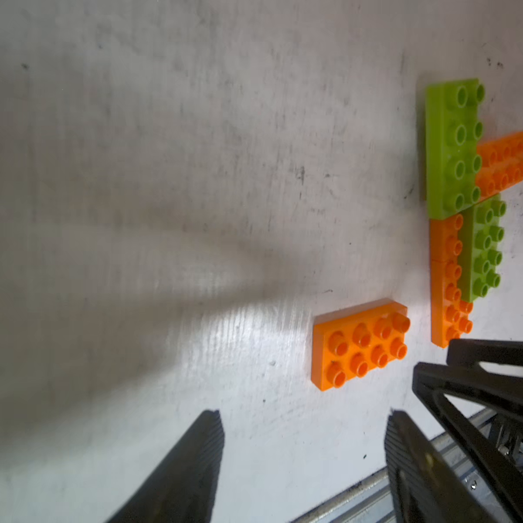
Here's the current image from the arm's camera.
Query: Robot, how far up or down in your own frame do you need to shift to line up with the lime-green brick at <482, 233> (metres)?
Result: 0.020 m up
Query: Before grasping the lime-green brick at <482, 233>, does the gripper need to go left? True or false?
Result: false
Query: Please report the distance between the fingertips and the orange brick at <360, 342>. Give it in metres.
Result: about 0.067 m
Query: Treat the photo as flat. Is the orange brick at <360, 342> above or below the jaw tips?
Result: above
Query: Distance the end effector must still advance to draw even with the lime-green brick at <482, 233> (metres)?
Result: about 0.108 m
